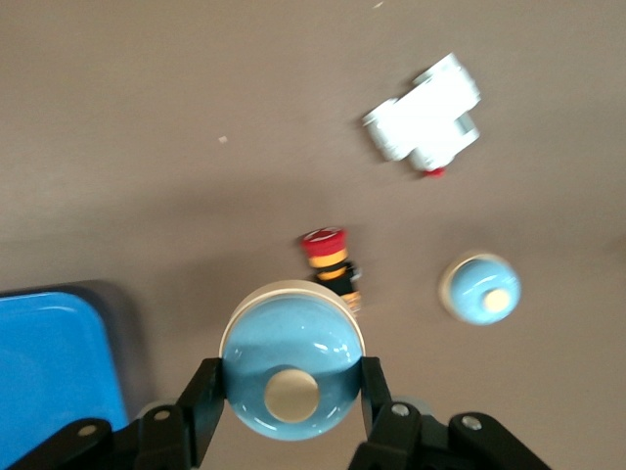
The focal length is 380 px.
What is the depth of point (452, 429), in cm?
10.4
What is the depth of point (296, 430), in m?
0.14
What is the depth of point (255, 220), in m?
0.33
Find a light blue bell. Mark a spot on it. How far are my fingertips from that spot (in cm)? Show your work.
Where the fingertips would meet: at (290, 374), depth ≈ 16.4 cm
Light blue bell: at (291, 376), depth ≈ 13.5 cm
Ahead = object depth − fingertip depth = 13.5 − 16.4 = -2.9 cm
Right of the fingertips ≈ 0.2 cm
Down from the fingertips ≈ -1.0 cm
Total distance = √(ahead² + right² + down²) = √((-2.9)² + 0.2² + (-1.0)²) = 3.1 cm
